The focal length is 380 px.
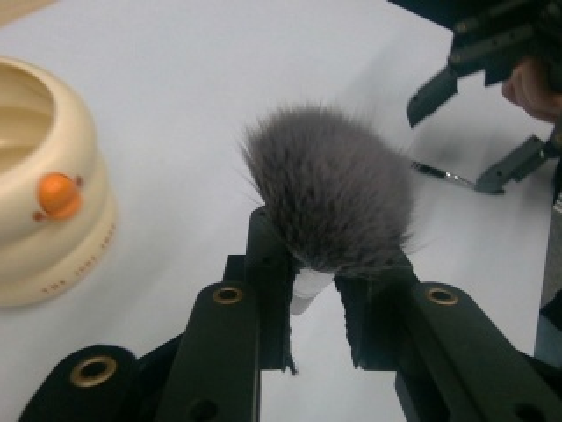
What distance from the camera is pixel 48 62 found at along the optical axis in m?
0.321

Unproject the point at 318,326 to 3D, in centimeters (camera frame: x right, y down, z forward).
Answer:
(2.4, 7.4, 24.5)

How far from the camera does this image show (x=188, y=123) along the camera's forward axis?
0.313m

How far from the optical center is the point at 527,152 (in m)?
0.214

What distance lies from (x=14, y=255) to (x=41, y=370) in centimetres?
7.0

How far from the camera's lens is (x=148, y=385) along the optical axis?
6.1 centimetres

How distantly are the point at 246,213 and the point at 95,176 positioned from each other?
110 mm

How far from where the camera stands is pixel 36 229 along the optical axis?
0.545 feet

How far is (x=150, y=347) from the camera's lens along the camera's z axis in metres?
0.218

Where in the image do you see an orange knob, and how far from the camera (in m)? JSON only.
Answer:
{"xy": [58, 194], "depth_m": 0.160}

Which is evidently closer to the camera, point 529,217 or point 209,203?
point 209,203

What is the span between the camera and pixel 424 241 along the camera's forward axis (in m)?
0.298

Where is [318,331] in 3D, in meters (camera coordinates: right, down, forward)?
(0.024, 0.077, 0.243)

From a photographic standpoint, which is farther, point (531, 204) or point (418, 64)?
point (418, 64)

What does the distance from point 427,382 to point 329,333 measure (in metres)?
0.186

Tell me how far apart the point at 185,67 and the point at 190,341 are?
33.4 centimetres

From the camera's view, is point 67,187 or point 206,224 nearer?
point 67,187

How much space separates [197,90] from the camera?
1.103 ft
